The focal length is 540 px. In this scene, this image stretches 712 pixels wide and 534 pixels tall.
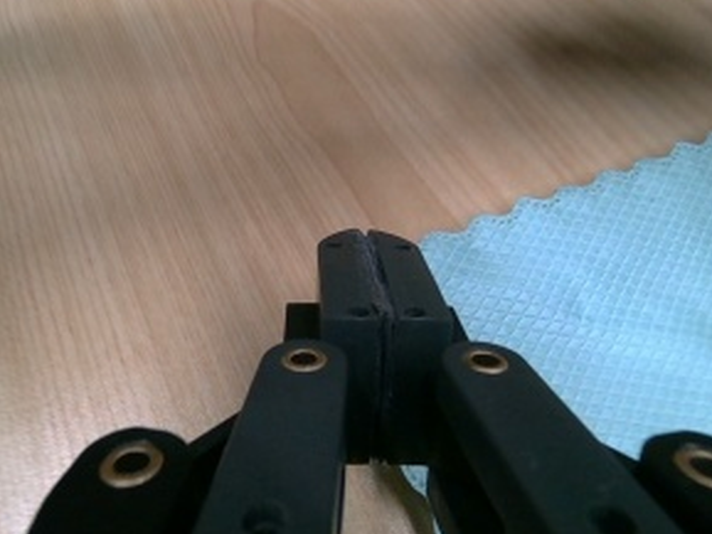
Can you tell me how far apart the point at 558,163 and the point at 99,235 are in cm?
13.0

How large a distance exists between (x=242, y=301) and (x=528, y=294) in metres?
0.071

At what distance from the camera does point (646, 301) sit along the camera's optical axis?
140 millimetres

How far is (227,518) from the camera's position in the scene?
1.87 inches

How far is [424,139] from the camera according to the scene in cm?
16.1

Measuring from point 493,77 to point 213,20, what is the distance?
0.319 feet

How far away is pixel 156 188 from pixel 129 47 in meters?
0.061

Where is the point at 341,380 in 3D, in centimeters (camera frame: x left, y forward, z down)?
(0.2, 6.7, 1.4)

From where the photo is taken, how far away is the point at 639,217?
0.506 ft

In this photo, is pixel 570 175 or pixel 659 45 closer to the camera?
pixel 570 175

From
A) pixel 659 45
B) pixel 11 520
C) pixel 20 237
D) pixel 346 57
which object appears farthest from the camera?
pixel 659 45

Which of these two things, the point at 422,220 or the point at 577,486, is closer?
the point at 577,486

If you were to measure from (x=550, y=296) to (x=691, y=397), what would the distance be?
0.037m

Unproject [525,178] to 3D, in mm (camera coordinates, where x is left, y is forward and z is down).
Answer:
(-49, 157, -26)

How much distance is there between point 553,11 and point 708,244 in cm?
10.6

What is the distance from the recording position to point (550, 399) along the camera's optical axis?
0.213 feet

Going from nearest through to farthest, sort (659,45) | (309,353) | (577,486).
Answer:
1. (577,486)
2. (309,353)
3. (659,45)

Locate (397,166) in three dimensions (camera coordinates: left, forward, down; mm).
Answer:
(-12, 154, -29)

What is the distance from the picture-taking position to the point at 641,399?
12.6cm

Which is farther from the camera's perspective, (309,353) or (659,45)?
(659,45)

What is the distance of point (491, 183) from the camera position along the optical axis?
0.155 m

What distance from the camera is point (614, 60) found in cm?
19.2

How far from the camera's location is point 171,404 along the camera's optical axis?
112 millimetres
